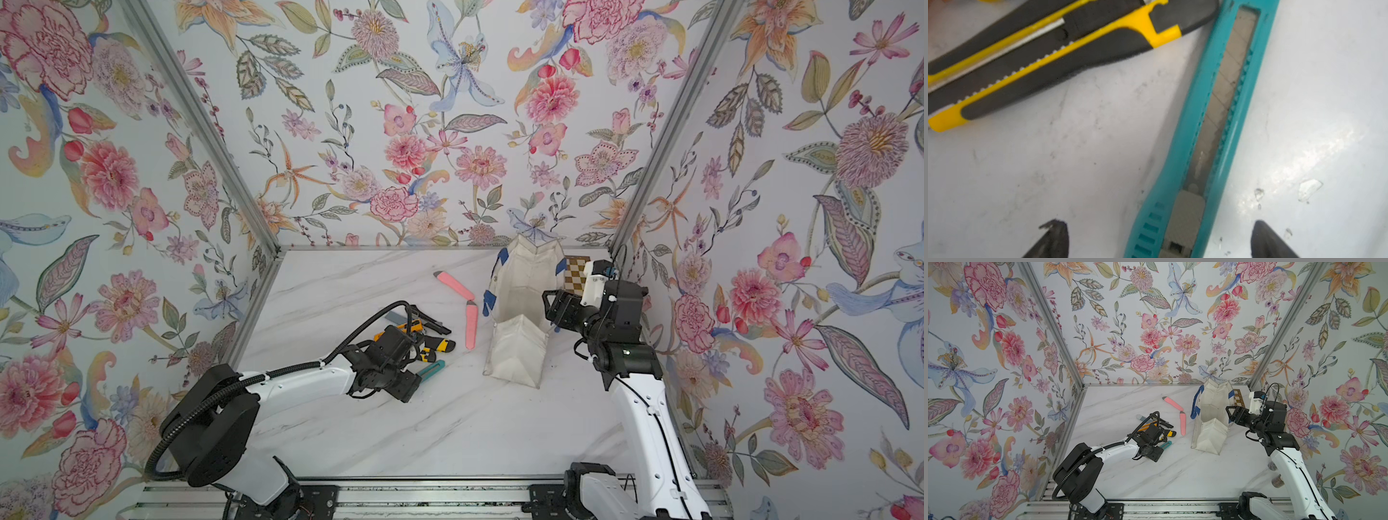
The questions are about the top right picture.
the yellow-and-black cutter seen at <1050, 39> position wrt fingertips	1.9 in to the left / 2.5 in up / 1.7 in forward
